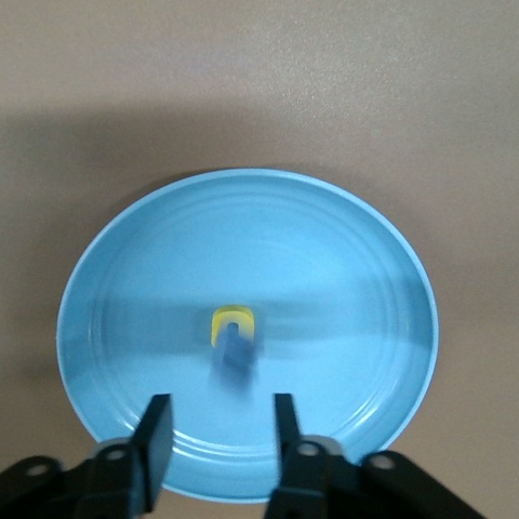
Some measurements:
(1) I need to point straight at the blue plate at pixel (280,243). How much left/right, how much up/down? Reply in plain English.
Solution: To point right at the blue plate at pixel (280,243), I need to shift 2.7 cm right and 6.2 cm up.
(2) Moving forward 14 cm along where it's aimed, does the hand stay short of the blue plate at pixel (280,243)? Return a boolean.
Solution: false
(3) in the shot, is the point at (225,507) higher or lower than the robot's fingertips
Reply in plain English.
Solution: The point at (225,507) is lower in the shot.
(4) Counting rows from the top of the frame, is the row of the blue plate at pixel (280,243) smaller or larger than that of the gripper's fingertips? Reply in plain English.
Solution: The row number is smaller for the blue plate at pixel (280,243).
